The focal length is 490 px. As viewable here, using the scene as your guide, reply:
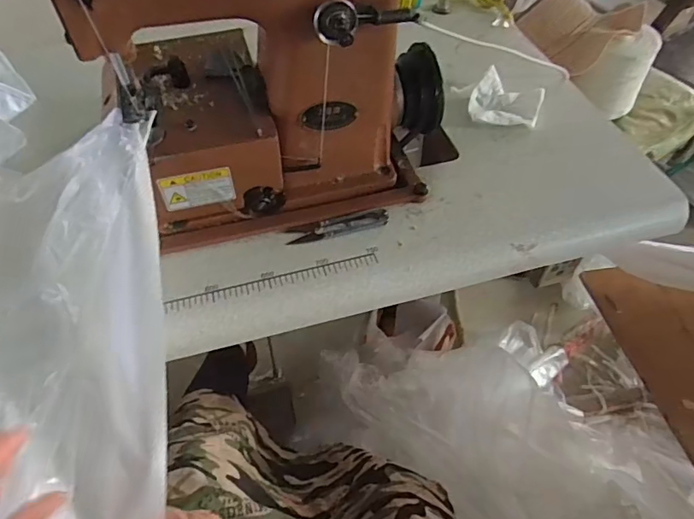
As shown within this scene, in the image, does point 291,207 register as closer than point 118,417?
No

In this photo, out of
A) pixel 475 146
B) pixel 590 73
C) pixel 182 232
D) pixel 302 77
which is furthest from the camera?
pixel 590 73

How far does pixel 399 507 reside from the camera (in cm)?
58.2

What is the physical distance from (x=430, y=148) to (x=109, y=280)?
35.9cm

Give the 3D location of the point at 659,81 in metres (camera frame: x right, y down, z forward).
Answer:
(0.735, -0.419, 1.157)

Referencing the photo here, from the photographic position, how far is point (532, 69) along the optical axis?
0.656 metres

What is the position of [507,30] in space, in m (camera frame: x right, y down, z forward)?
(0.234, -0.335, 0.717)

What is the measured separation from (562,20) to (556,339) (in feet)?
2.332

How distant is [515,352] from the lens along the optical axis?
3.199 ft

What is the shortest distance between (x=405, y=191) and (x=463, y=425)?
44.6 centimetres

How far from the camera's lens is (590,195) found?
0.503 meters

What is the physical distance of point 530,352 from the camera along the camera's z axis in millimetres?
995

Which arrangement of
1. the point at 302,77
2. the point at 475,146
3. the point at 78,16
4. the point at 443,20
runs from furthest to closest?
the point at 443,20 → the point at 475,146 → the point at 302,77 → the point at 78,16

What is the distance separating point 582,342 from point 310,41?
1103mm

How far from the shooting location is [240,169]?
43.9cm

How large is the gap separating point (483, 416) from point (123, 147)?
0.643 m

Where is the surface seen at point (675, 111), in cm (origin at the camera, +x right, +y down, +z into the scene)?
(72.6, -32.7, 108.6)

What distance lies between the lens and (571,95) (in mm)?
633

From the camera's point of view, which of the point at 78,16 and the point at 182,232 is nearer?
the point at 78,16

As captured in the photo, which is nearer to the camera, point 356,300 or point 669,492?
point 356,300

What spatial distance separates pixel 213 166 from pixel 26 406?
9.01 inches

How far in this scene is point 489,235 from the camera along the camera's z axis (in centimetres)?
48.3

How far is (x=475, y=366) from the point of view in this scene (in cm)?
79.8
